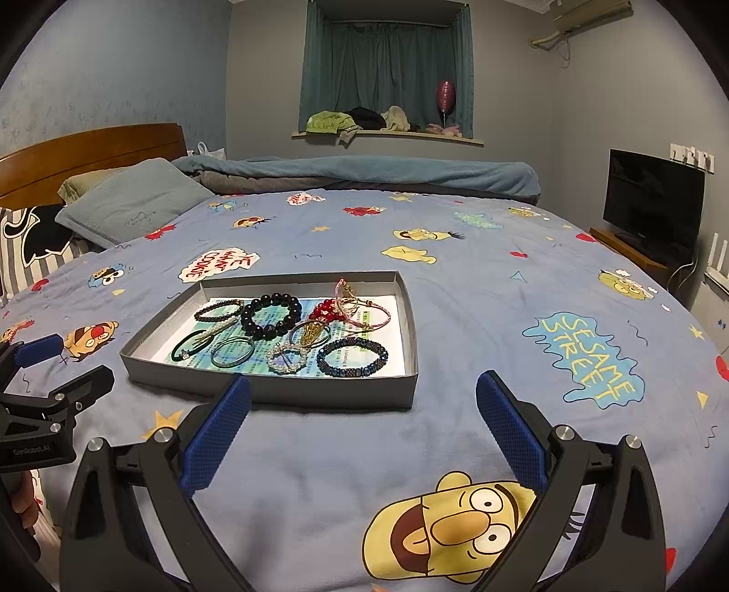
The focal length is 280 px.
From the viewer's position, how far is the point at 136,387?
211mm

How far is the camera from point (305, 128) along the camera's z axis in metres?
2.01

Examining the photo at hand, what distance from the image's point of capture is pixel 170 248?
576 millimetres

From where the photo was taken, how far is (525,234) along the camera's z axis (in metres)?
0.62

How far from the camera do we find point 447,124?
2.30m

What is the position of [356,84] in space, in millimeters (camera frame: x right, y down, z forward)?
(-45, -2140, 2211)

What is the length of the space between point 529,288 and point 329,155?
7.167ft

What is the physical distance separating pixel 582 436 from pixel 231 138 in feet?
9.21

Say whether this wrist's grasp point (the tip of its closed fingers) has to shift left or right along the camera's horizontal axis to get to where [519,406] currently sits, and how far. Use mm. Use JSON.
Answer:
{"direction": "right", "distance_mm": 52}

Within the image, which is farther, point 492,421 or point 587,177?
point 587,177

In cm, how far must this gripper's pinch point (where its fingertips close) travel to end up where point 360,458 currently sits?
8.0

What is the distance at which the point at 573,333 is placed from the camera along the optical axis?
26.8cm

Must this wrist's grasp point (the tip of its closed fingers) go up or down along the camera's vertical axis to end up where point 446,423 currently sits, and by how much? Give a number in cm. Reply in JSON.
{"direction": "down", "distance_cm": 5.2}

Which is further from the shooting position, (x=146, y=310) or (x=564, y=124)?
(x=564, y=124)

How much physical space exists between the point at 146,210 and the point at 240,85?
6.264ft

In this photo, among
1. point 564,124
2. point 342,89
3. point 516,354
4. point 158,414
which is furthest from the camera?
point 342,89

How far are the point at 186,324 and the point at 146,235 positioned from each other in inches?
21.33

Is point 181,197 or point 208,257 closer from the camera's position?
point 208,257

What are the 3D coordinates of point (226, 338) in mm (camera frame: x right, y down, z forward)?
(-154, 45, 293)

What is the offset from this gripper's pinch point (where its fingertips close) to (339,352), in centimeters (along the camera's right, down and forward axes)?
(-2.2, 1.5, 13.9)

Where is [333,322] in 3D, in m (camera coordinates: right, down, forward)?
(-0.031, 0.027, 0.316)

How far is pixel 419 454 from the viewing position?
0.540ft

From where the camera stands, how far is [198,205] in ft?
3.27

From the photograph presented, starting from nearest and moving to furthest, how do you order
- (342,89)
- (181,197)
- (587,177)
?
1. (181,197)
2. (587,177)
3. (342,89)

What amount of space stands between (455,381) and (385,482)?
0.11 m

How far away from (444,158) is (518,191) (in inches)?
48.77

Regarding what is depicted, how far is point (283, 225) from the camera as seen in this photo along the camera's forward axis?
0.70 meters
